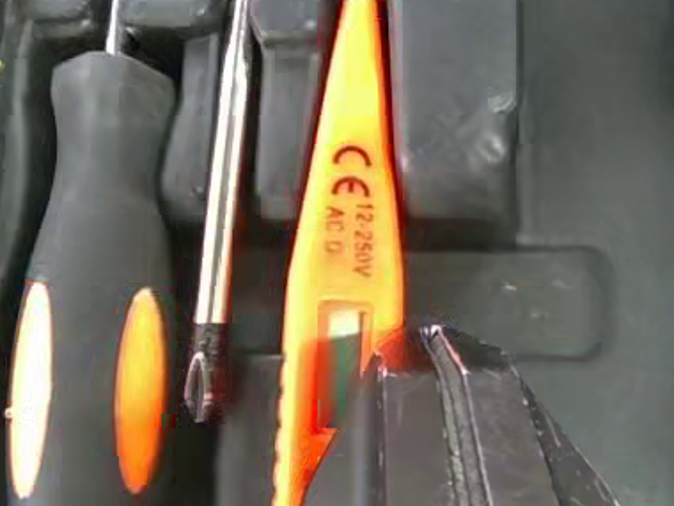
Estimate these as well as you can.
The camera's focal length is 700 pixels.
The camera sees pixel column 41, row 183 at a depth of 0.120 m.
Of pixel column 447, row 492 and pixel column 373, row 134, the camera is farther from pixel column 373, row 134.
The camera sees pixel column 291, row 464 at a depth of 0.095 m.
